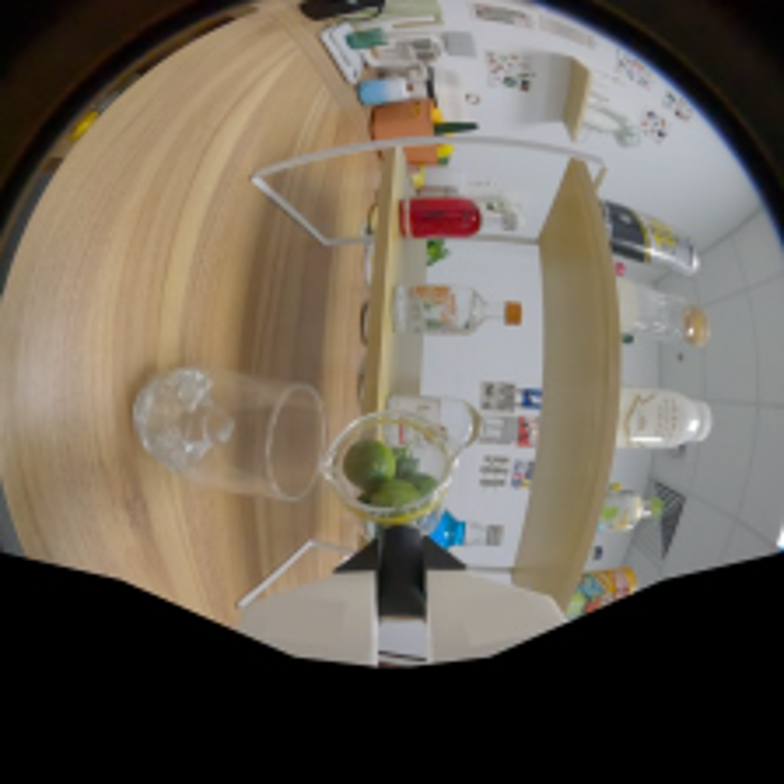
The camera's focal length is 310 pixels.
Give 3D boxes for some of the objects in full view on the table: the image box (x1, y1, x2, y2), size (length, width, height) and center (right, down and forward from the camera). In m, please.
clear glass cup: [133, 368, 326, 500]; [0.064, 0.063, 0.135]; [-0.114, 0.021, 0.165] m

